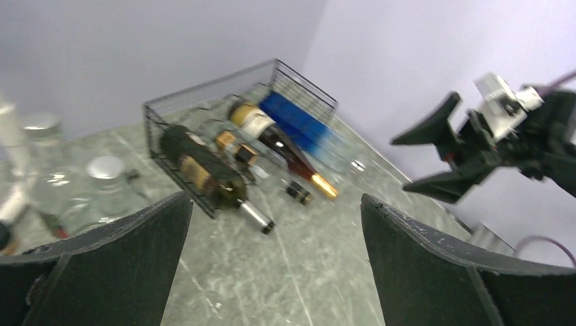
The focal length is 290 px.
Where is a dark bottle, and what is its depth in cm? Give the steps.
Location: (246, 115)
Endpoints: (233, 105), (337, 192)
Apparent size = sqrt((337 - 233)^2 + (192 - 105)^2) = 136 px
Real size: about 31.4 cm
Distance from the camera = focal length * real size / apparent size = 290 * 31.4 / 136 = 67.0 cm
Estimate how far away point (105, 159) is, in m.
0.313
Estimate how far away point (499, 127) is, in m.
0.379
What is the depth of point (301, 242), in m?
0.591
